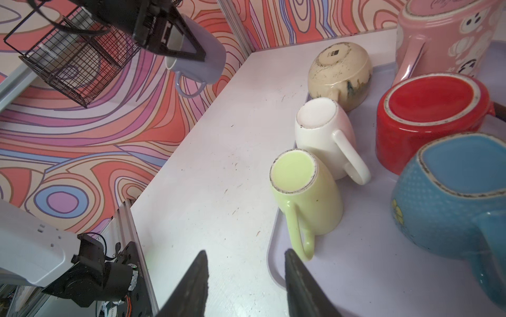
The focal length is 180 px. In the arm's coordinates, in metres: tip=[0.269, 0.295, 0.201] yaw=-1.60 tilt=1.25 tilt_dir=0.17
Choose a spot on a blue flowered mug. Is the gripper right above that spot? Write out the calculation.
Blue flowered mug: pixel (448, 196)
Where the gripper would land: (319, 296)
Error right in the picture ≈ 0.125 m
Error up in the picture ≈ 0.039 m
Picture right, in the arm's axes = (cos(yaw), sin(yaw)) = (cos(-1.60), sin(-1.60)) = (-0.029, -1.000)
Picture up, in the arm's axes = (-sin(yaw), cos(yaw)) = (1.000, -0.029)
Move = error right × picture right + error up × picture up = 0.125 × (-0.029, -1.000) + 0.039 × (1.000, -0.029) = (0.035, -0.126) m
Goal = tip + move = (0.269, 0.295) + (0.035, -0.126) = (0.304, 0.169) m
Distance to move = √(0.035² + (-0.126)²) = 0.131 m
Lined up (within 0.02 m)? 0.131 ≥ 0.02, so no
